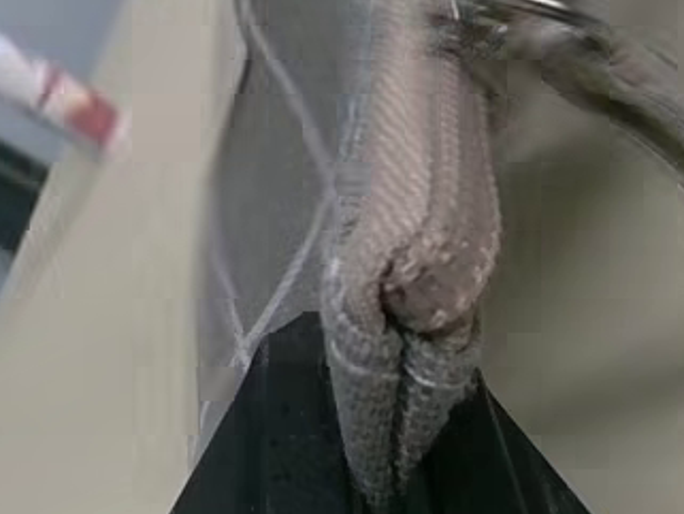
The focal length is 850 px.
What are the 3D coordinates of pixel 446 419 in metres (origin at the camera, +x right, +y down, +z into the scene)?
(0.008, 0.013, 0.070)

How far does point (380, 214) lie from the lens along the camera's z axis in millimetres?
66

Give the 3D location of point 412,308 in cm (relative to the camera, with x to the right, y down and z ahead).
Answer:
(0.5, 0.4, 6.4)

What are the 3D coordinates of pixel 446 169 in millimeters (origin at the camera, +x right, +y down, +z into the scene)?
(8, -7, 68)

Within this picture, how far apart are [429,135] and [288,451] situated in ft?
0.093

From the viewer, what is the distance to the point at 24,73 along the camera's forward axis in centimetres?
56.0

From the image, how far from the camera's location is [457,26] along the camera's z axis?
0.081 m

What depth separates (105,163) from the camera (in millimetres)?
591

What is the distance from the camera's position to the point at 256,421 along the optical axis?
0.240 ft

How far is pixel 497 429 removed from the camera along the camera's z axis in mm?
72

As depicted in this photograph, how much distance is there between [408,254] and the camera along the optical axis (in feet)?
0.207

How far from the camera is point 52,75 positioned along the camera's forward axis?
1.871 feet

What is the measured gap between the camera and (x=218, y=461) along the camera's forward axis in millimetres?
70
